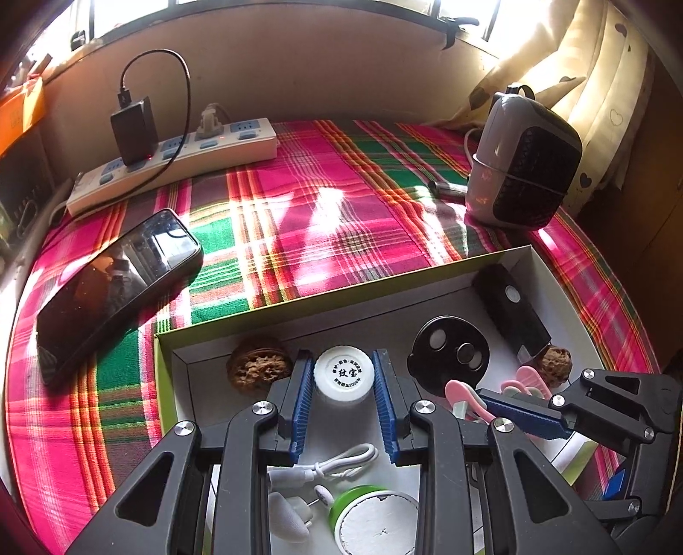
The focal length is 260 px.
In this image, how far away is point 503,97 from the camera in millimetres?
140

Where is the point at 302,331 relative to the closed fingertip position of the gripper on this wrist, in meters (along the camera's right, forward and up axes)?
(-0.020, 0.001, 0.014)

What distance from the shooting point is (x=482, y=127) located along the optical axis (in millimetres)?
380

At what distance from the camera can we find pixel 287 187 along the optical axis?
0.709ft

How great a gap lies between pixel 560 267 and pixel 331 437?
0.282 meters

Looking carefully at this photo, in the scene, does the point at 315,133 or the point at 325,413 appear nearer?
the point at 325,413

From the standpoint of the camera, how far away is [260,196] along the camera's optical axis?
0.205 m

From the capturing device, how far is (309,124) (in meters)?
0.315

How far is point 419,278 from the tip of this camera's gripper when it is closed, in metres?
0.058

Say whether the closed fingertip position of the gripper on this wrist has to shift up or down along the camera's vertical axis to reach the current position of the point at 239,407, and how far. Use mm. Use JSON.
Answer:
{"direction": "down", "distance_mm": 21}

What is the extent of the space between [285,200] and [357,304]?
0.123 m

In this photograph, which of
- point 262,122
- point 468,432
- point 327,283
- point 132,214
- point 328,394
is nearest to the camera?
point 468,432

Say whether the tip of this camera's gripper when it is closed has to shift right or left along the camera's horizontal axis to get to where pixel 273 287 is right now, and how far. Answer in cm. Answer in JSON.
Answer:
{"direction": "left", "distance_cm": 4.0}

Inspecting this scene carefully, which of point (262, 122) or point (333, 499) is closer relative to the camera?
point (333, 499)

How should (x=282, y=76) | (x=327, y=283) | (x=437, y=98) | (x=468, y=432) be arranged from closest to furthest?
(x=468, y=432)
(x=327, y=283)
(x=282, y=76)
(x=437, y=98)

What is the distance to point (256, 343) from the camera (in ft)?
0.370

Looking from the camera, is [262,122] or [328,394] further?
[262,122]

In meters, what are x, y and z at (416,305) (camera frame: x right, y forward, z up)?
(0.046, 0.157, -0.009)

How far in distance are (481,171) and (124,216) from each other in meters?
0.331

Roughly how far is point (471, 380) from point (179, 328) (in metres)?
0.142

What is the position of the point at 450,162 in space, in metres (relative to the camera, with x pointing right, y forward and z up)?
(0.148, 0.306, 0.174)

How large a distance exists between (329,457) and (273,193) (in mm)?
199

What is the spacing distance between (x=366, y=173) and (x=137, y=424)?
0.279 metres

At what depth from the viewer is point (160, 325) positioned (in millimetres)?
130

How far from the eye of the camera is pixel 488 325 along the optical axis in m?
0.157

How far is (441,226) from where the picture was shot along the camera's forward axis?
21.1 centimetres

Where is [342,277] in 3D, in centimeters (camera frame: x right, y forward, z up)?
(0.1, 16.6, 0.8)
